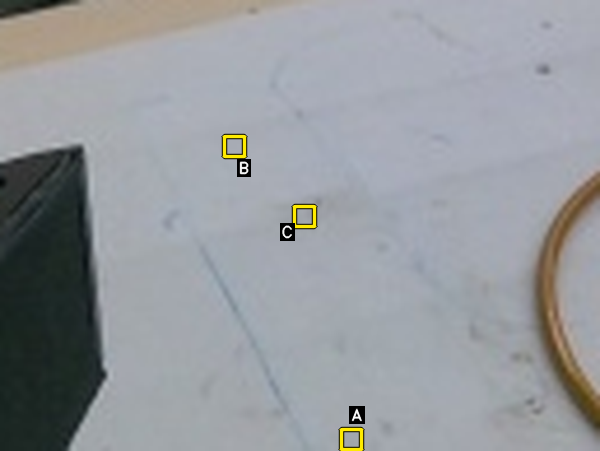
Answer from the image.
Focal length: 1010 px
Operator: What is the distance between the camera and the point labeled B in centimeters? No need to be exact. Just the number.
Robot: 34
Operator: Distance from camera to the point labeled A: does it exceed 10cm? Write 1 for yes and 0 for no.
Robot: 1
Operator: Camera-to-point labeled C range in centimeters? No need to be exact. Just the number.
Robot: 31
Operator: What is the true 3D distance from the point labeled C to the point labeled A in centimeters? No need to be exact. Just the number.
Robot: 9
